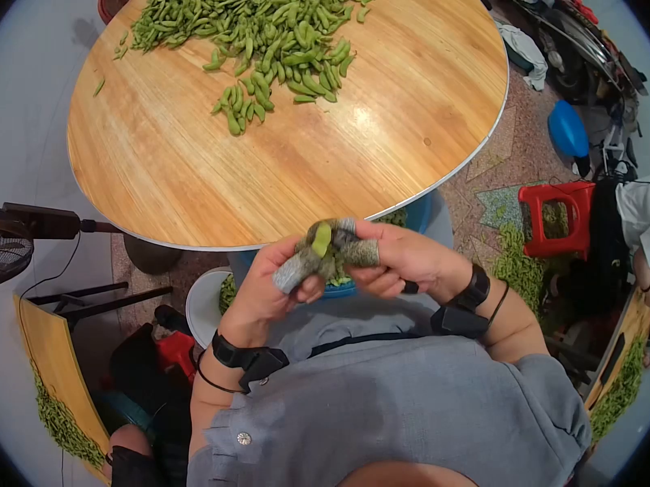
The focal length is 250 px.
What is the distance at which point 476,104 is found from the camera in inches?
12.30

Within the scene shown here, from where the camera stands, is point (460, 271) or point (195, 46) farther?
point (195, 46)

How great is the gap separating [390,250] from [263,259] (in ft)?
0.41

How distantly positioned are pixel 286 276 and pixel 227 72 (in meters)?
0.34

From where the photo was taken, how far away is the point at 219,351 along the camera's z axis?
26.7cm

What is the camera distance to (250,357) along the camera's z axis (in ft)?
0.90

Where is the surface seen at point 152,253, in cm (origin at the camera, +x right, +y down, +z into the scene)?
(-87.6, 6.2, 105.1)

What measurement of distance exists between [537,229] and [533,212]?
9.4 centimetres

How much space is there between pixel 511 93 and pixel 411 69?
1478 mm

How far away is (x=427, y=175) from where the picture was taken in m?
0.32

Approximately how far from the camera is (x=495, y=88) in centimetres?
31.3

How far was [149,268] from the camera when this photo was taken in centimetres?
108.6

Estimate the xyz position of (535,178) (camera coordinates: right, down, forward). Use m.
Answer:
(1.272, -0.370, 1.061)

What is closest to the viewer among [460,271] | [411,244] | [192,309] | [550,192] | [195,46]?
[411,244]

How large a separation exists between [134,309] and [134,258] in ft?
1.02

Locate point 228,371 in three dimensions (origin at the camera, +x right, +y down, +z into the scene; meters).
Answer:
(-0.122, 0.166, 0.271)

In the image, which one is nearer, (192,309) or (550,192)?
(192,309)

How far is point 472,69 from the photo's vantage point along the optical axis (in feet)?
1.02

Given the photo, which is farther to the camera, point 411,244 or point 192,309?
point 192,309

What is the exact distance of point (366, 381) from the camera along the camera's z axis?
184 millimetres

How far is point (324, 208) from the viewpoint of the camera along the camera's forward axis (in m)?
0.32

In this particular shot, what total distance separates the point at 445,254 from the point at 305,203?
0.18 meters

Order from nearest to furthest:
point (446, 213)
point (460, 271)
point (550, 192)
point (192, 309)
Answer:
1. point (460, 271)
2. point (446, 213)
3. point (192, 309)
4. point (550, 192)
